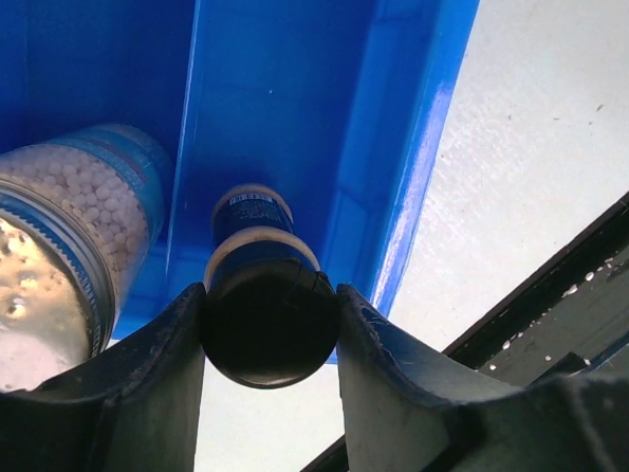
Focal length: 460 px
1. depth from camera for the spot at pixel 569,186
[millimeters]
278 mm.
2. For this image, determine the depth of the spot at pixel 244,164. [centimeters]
23.8 cm.
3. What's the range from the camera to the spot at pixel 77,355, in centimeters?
9.6 cm.
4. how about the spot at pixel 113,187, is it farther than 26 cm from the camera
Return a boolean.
False
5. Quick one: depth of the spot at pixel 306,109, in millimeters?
234 mm.
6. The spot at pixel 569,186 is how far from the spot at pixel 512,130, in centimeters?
5.2 cm.
